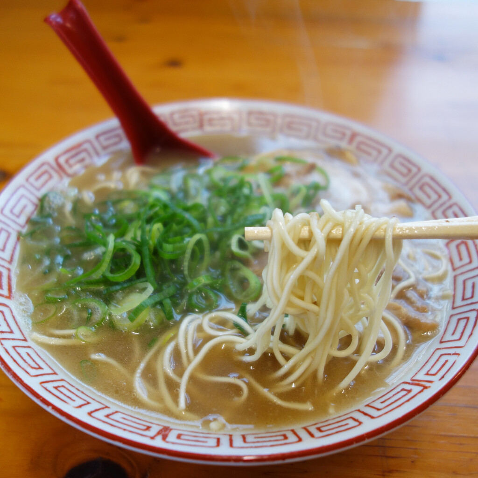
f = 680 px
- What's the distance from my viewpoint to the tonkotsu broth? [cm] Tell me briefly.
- Depth: 27.8 centimetres.
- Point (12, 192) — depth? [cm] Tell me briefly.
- Maybe 32.4 centimetres.
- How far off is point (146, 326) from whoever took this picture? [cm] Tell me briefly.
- 28.7 centimetres or so.
